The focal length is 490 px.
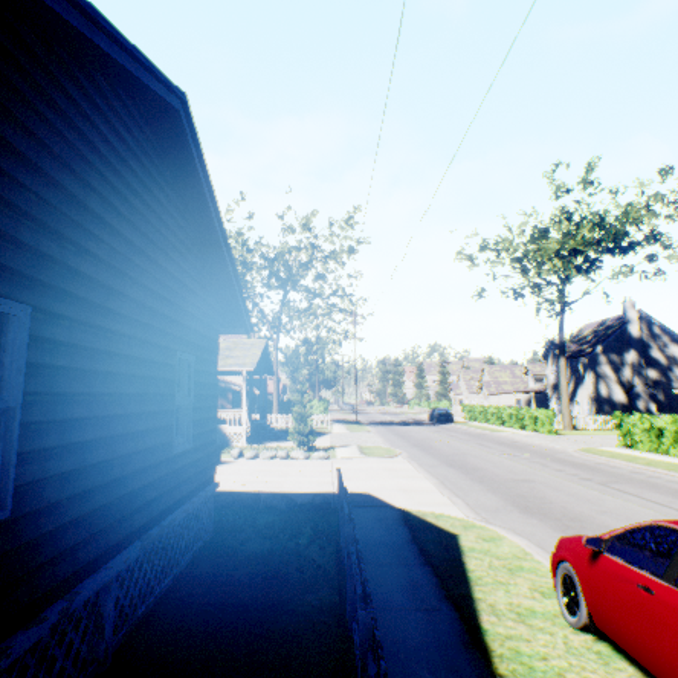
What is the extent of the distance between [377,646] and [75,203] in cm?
438

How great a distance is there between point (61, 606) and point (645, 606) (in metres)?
5.30

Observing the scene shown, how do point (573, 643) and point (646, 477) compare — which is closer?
point (573, 643)

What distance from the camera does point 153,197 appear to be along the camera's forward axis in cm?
647

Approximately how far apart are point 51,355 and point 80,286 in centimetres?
81

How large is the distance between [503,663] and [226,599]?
3.65m

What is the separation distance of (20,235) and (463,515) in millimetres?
11716

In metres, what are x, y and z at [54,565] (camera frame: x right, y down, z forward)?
(-2.49, 1.96, 4.15)

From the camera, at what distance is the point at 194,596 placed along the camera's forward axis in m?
7.21

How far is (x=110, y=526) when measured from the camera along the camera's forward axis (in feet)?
17.3

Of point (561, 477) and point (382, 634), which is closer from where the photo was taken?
point (382, 634)

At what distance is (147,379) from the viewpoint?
633cm

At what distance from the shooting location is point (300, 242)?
1593 inches

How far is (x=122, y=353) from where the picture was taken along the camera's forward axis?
18.1ft

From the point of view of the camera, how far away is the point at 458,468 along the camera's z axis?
67.9ft

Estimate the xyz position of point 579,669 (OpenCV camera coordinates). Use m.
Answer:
(2.40, 3.35, 5.63)

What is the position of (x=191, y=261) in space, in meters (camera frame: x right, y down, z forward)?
(-2.67, -1.40, 8.44)

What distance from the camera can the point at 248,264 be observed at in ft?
140

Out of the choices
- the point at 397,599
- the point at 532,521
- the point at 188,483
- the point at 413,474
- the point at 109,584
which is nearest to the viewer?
the point at 109,584

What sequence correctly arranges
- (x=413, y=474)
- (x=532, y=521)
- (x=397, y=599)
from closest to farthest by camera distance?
1. (x=397, y=599)
2. (x=532, y=521)
3. (x=413, y=474)

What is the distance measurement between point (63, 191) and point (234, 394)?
160 ft

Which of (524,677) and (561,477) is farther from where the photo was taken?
(561,477)

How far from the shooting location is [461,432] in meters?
40.2
